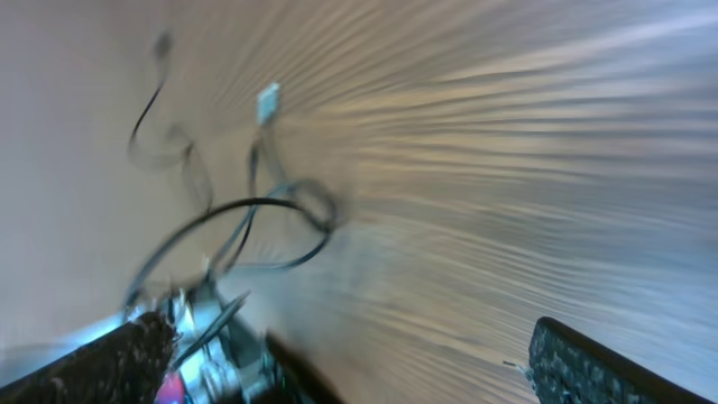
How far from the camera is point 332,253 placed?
14.39 inches

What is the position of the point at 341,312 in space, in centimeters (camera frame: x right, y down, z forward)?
(-1.5, 12.0, 39.0)

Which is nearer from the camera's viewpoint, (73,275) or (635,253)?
(635,253)

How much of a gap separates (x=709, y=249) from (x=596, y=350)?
0.090m

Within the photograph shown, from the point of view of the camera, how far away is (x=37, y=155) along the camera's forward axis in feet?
2.397

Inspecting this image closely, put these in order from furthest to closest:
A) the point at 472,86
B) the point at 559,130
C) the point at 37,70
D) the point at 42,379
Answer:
the point at 37,70 > the point at 472,86 > the point at 559,130 > the point at 42,379

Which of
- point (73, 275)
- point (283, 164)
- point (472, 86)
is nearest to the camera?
point (472, 86)

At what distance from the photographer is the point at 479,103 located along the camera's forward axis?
180 mm

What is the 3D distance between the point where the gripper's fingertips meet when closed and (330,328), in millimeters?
357

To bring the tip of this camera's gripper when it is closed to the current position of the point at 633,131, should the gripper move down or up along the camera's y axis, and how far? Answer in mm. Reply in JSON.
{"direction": "up", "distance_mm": 60}

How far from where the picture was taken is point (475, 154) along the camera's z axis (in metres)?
0.191

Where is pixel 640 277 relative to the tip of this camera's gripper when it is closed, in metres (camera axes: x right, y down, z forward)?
(0.113, -0.004, 0.049)

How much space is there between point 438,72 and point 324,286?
0.280m

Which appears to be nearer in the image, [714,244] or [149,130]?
[714,244]

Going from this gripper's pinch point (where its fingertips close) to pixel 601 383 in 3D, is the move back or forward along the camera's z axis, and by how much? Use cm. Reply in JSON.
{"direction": "back", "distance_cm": 2.6}

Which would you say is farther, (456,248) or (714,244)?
(456,248)

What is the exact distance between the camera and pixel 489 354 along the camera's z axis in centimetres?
22.6

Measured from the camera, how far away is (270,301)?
2.023 feet

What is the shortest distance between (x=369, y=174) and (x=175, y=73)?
1.983 feet

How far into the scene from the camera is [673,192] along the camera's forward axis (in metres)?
0.127

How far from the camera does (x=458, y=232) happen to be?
21.8 centimetres

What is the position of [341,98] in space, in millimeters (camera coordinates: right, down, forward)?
(-11, -77, 274)

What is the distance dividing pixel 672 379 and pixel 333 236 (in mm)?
258

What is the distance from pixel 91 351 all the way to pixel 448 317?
0.711 ft

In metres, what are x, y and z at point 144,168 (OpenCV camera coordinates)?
(-0.505, -0.076, 0.864)

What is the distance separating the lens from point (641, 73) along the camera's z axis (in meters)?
0.125

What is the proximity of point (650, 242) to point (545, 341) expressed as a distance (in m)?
0.085
